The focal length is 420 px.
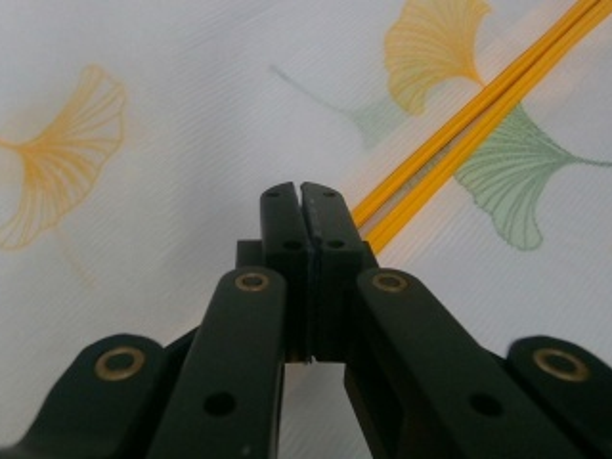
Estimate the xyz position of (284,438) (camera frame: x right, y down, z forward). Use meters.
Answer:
(-0.005, 0.050, 0.099)

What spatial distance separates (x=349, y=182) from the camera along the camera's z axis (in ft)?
0.40

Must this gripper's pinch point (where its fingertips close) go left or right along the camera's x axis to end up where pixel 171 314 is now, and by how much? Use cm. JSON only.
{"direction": "left", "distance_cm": 3.0}

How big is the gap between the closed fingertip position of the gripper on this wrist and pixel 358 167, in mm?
30

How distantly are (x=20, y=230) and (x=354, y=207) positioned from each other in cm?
9.3

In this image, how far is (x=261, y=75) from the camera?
13.0 cm

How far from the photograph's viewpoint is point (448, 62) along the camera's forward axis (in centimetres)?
13.9

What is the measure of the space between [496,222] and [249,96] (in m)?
0.08

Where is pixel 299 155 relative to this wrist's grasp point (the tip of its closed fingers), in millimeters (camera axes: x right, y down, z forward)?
(3, -17, 16)

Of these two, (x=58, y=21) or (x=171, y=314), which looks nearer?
(x=171, y=314)

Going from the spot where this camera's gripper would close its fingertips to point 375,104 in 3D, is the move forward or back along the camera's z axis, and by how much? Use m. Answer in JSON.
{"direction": "forward", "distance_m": 0.024}

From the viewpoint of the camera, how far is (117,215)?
112mm

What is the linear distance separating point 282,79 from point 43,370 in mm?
106

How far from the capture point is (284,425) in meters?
0.10

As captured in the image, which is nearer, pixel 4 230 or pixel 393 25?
pixel 4 230

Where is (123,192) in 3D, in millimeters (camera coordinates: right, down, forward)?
(-52, -11, 114)

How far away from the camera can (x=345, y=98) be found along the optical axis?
13.1 cm

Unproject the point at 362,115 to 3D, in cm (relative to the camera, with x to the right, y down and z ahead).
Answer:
(1.7, -3.5, 13.0)

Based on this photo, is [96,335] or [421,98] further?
[421,98]

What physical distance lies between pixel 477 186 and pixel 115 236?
0.343 feet

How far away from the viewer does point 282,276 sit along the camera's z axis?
0.267ft

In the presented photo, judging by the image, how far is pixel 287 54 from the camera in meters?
0.13

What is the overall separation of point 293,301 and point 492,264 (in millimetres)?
66

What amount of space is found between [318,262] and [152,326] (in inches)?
2.03

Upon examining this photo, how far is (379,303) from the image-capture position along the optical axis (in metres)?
0.07
